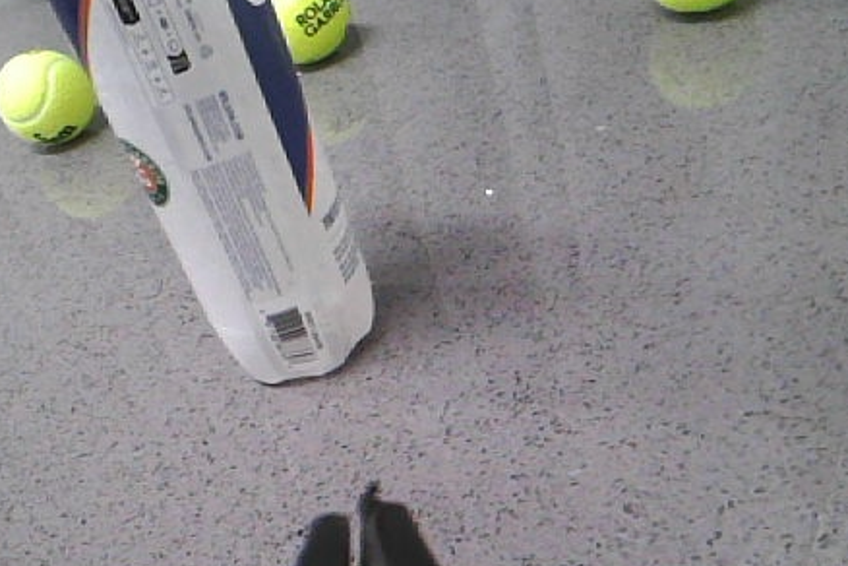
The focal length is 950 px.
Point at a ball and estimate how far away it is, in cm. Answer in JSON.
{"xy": [43, 88], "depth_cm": 66.3}
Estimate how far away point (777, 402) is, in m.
0.342
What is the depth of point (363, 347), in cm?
42.8
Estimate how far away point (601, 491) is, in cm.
33.4
